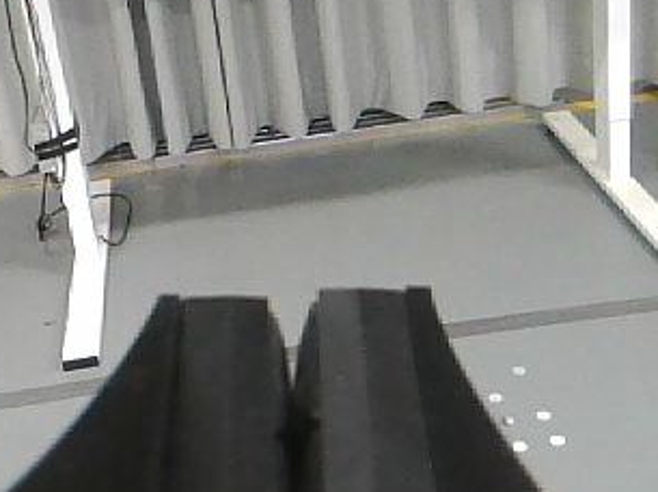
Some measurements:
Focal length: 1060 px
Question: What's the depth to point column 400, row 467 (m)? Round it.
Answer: 0.1 metres

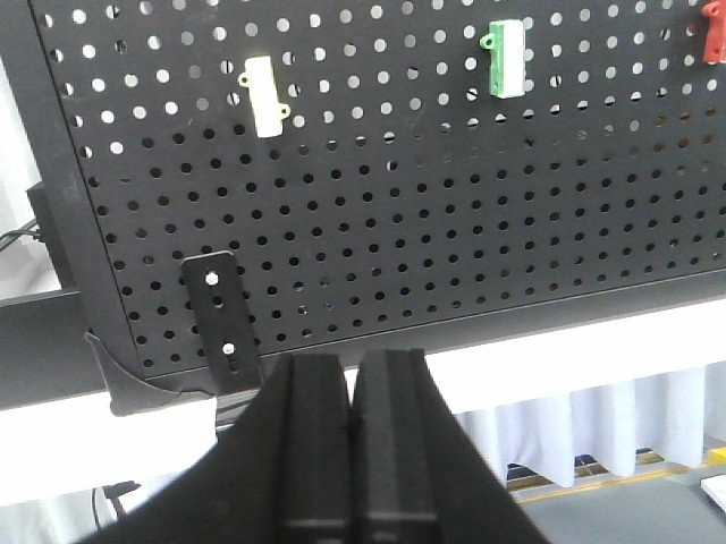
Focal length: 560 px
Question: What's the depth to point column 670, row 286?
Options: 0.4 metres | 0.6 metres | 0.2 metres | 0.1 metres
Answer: 0.4 metres

